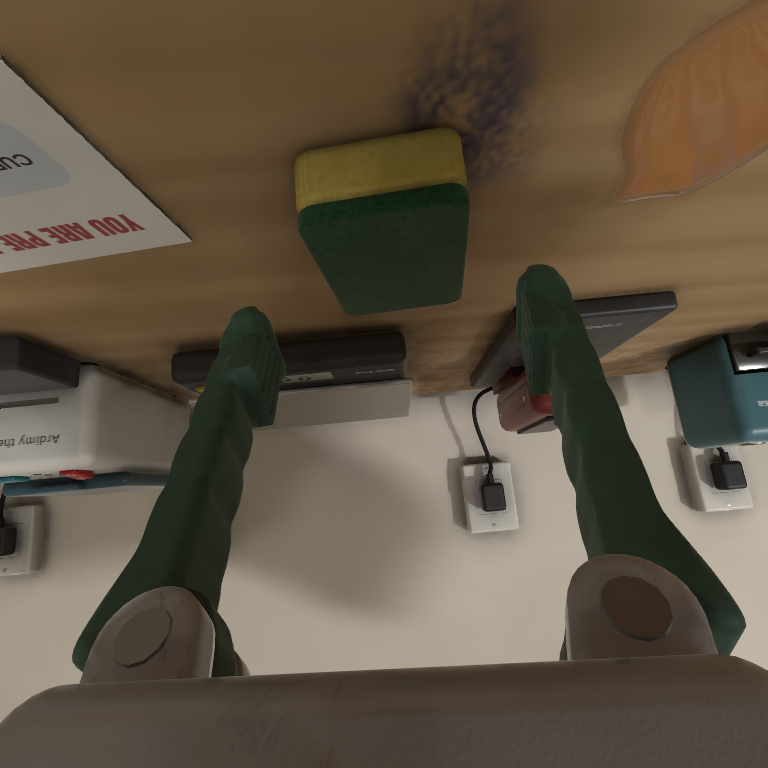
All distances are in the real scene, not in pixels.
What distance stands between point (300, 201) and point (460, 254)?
7.1 cm

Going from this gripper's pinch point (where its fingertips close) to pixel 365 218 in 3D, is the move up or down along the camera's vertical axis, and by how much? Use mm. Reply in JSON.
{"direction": "up", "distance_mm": 38}

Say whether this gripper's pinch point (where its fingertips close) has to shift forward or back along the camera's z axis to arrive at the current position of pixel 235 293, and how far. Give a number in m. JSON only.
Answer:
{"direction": "forward", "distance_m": 0.108}

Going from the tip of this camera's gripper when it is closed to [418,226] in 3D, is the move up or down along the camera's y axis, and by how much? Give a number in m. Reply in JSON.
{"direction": "up", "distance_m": 0.038}

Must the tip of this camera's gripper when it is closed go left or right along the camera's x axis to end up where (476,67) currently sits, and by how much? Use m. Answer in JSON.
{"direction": "right", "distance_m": 0.026}

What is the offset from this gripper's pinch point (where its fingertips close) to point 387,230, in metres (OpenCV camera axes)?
(-0.002, -0.036, -0.003)

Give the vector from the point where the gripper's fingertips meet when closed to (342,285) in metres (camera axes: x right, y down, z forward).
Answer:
(-0.023, -0.025, 0.039)

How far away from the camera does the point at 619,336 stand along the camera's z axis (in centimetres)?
39.6

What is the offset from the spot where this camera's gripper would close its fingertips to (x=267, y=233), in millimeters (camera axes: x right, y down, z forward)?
(-61, -52, 48)

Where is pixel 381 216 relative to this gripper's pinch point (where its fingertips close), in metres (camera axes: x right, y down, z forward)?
(-0.005, -0.038, -0.012)

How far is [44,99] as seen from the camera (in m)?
0.140

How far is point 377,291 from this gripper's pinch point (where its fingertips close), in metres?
0.055

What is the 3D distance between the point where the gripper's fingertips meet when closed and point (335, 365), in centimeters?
18.4

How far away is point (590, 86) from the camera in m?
0.155

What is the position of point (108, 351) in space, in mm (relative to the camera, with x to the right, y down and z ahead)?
(-222, -26, 364)

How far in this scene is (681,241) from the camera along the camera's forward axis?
0.884 feet

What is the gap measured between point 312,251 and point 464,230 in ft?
0.201

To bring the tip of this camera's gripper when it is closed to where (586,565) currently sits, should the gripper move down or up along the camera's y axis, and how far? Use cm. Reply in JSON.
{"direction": "down", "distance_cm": 5.1}

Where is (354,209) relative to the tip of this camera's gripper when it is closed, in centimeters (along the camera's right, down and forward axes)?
(-1.4, -4.0, -1.4)

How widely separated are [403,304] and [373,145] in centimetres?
9.0
